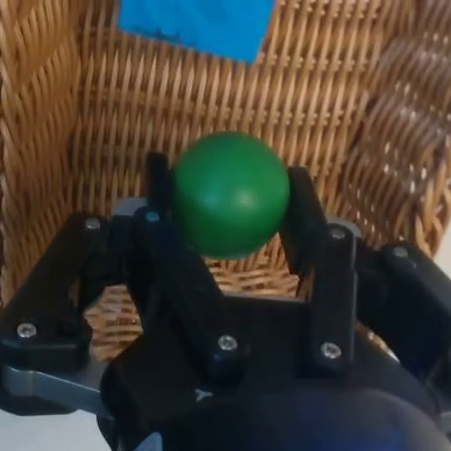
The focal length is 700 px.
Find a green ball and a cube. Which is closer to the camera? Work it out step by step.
Green ball: at (230, 193), depth ≈ 19.7 cm
Cube: at (194, 24), depth ≈ 23.8 cm
Comparison: 19.7 < 23.8
Closer: green ball
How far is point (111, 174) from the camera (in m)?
0.333
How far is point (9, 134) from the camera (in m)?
0.270
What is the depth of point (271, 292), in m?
0.360
